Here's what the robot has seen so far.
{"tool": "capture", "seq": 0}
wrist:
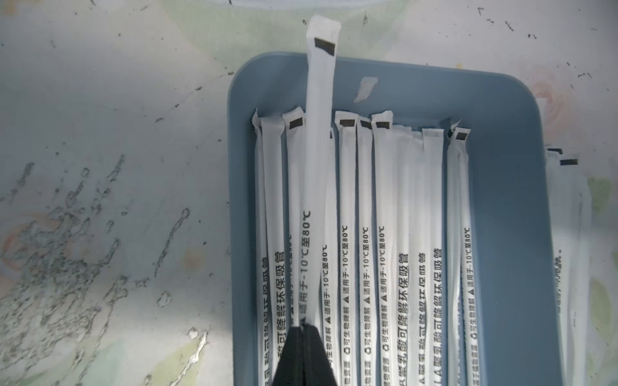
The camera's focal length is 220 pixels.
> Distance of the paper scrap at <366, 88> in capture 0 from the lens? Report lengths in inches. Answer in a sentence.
Its depth is about 4.8 inches.
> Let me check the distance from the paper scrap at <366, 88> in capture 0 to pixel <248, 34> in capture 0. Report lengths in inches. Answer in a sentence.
I get 3.4 inches.
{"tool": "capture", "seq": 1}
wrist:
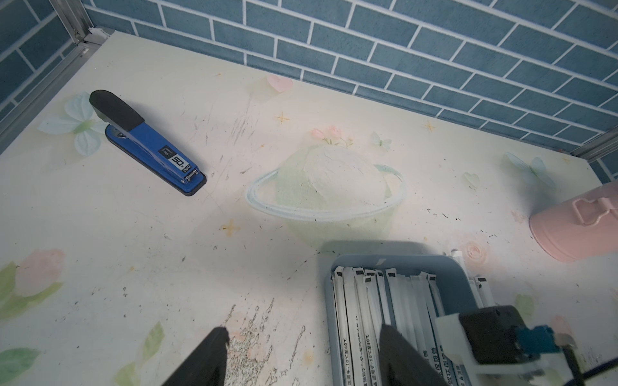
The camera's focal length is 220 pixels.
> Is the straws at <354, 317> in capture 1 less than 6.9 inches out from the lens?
No
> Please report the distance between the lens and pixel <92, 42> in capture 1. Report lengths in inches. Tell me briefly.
About 16.1 inches.
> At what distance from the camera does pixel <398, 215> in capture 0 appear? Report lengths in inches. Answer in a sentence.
It's about 5.7 inches away.
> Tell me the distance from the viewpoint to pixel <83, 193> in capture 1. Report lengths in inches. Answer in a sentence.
Pixel <83, 193> in capture 1 sits about 10.5 inches away.
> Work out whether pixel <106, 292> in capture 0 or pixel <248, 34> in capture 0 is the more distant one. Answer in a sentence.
Pixel <248, 34> in capture 0 is the farther one.
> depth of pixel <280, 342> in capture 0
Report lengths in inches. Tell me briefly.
Looks like 5.0 inches.
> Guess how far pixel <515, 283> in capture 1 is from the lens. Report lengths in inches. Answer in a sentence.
I'd estimate 13.4 inches.
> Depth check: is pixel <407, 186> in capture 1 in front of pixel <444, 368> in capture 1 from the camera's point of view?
No
